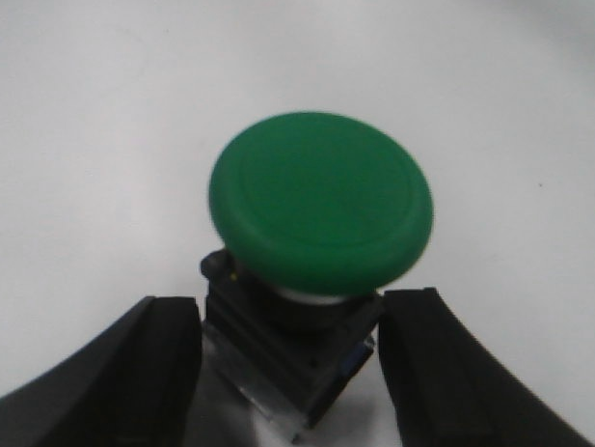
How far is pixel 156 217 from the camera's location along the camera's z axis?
0.162 metres

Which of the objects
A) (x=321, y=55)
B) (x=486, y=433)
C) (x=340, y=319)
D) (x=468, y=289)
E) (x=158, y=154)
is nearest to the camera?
(x=486, y=433)

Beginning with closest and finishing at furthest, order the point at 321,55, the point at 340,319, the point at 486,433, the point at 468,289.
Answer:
1. the point at 486,433
2. the point at 340,319
3. the point at 468,289
4. the point at 321,55

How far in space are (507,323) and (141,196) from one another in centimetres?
12.9

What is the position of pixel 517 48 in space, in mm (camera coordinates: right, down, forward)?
(122, -98, 266)

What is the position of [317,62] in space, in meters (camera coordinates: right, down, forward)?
(0.010, -0.080, 0.234)

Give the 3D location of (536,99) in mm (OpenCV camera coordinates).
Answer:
(117, -61, 236)

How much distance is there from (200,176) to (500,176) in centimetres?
12.1

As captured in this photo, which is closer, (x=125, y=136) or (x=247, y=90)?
(x=125, y=136)

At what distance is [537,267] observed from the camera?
0.171m

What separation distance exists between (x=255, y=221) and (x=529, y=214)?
14.5 cm

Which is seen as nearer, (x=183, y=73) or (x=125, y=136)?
(x=125, y=136)

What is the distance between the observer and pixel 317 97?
0.215m

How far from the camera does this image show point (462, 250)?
170 mm

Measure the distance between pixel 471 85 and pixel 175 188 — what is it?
15.6 centimetres

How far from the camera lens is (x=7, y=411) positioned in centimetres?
7.0

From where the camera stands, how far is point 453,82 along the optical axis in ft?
0.776

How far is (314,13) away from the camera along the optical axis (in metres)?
0.264

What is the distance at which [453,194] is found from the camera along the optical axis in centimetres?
18.7

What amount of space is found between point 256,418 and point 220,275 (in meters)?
0.044

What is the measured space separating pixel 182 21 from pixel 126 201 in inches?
4.79

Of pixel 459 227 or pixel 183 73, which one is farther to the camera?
pixel 183 73

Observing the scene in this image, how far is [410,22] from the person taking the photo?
271 mm
